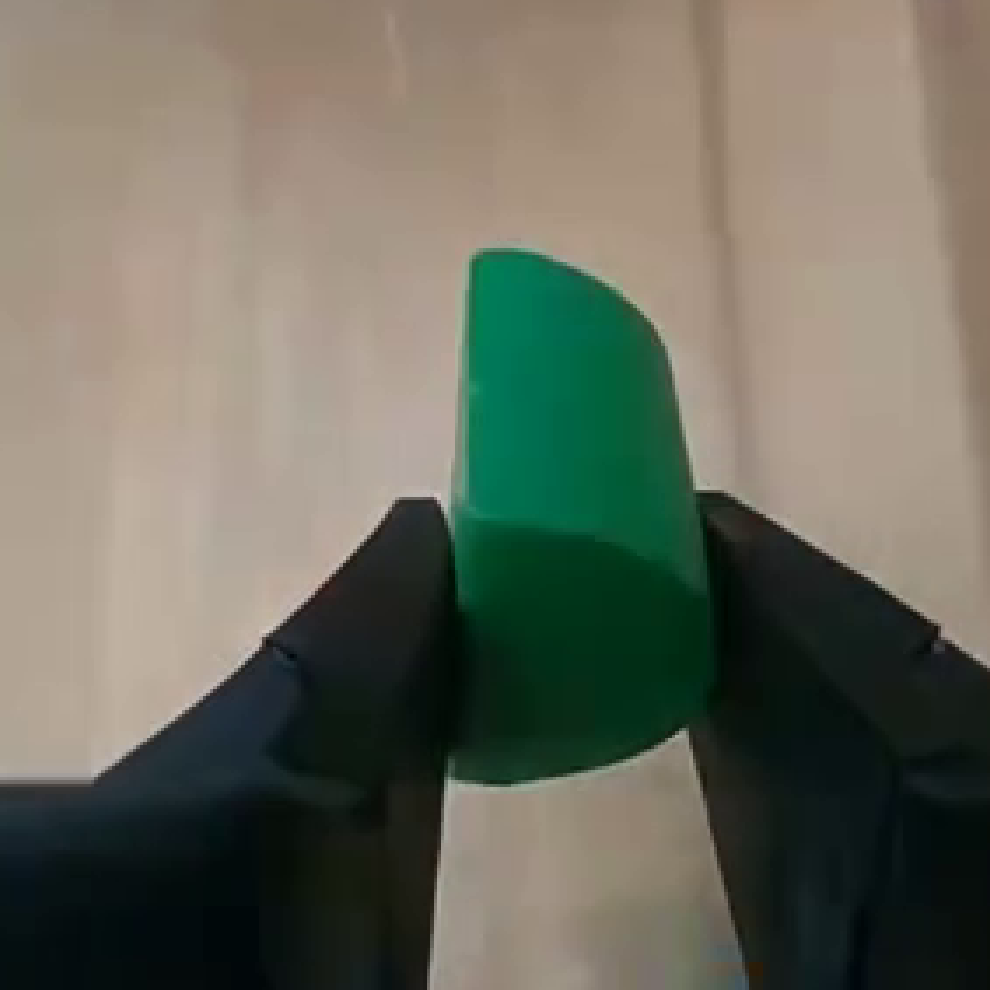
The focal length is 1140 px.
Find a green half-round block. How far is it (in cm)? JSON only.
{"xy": [568, 481], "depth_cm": 8.8}
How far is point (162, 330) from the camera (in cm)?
26.8
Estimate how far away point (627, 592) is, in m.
0.084
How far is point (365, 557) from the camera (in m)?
0.090
